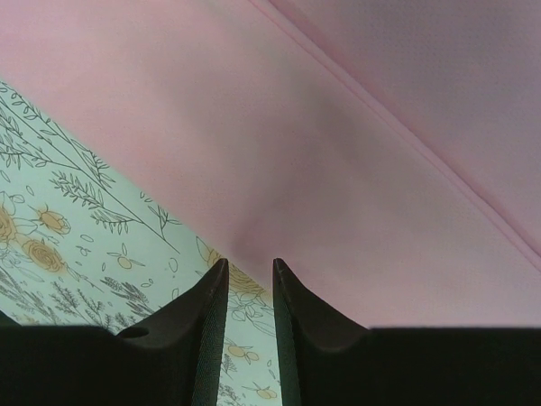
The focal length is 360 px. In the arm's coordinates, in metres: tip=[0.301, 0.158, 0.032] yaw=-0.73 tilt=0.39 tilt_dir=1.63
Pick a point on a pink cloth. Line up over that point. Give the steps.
Pink cloth: at (349, 139)
Where the gripper would land: (262, 238)
Error right in the image: about 0.032 m
Error up in the image: about 0.053 m
Image right, in the arm's axes = (cos(yaw), sin(yaw)) = (cos(-0.73), sin(-0.73)) = (0.745, -0.667)
Image up, in the arm's axes = (-sin(yaw), cos(yaw)) = (0.667, 0.745)
Move = error right * image right + error up * image up = 0.032 * (0.745, -0.667) + 0.053 * (0.667, 0.745) = (0.059, 0.018) m
New position = tip + move = (0.301, 0.158) + (0.059, 0.018) = (0.360, 0.176) m
Distance to move = sqrt(0.059^2 + 0.018^2) = 0.062 m
Lined up to begin with (within 0.02 m)? 0.062 >= 0.02, so no
